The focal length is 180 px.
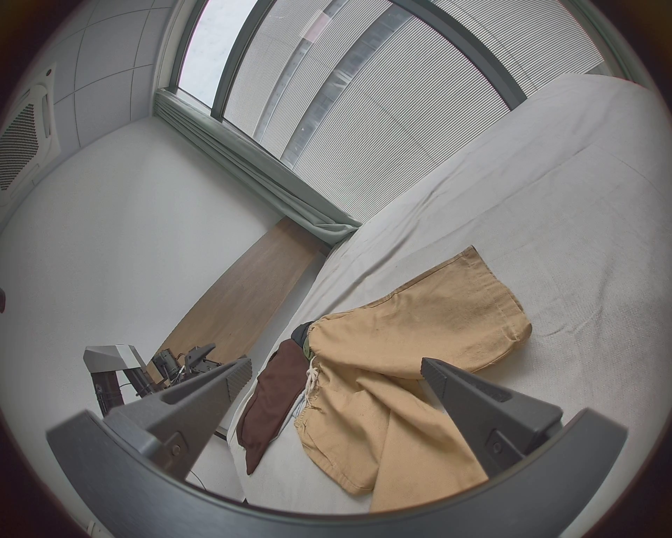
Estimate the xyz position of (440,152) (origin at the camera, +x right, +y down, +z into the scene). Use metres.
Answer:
(0.595, -0.657, 0.818)

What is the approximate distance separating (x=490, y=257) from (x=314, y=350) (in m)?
0.41

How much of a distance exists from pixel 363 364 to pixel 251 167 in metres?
1.44

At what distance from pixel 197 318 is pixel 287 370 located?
655mm

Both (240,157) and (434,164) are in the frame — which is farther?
(240,157)

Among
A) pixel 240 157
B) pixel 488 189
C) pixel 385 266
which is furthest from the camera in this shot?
pixel 240 157

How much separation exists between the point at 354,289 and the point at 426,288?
0.32 m

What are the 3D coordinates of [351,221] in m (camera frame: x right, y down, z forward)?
(0.122, -0.346, 1.277)

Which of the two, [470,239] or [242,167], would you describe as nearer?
[470,239]

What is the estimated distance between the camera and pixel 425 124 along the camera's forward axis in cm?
75.7

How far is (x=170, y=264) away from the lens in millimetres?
830

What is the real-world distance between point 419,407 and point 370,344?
0.16 m

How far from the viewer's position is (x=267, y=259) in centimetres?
117.6

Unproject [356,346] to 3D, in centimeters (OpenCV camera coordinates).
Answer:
(4.3, 15.4, 34.7)

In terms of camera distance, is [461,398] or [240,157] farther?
[240,157]

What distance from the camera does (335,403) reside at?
0.26m

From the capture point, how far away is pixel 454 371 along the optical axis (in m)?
0.07

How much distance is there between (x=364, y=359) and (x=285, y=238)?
3.909 ft

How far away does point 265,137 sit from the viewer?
1.14 meters

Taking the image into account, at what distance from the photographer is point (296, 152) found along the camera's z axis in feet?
3.73

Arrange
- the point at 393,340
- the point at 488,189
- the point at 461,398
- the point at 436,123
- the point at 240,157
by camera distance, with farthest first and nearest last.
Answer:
the point at 240,157
the point at 436,123
the point at 488,189
the point at 393,340
the point at 461,398

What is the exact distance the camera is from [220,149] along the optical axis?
1097mm

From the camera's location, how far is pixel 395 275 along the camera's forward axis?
1.544 feet
